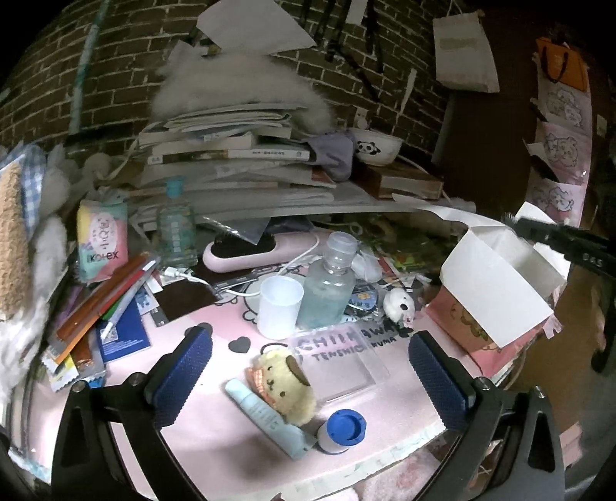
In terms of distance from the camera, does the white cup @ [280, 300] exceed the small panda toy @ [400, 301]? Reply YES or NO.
NO.

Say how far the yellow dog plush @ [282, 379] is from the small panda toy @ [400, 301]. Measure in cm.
Approximately 16.8 cm.

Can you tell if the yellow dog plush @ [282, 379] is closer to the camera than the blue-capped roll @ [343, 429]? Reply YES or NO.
NO.

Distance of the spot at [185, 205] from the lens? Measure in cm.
Approximately 24.7 cm.

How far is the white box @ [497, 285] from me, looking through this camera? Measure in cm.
Approximately 18.1 cm.

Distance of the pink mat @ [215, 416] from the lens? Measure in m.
Approximately 0.145 m.

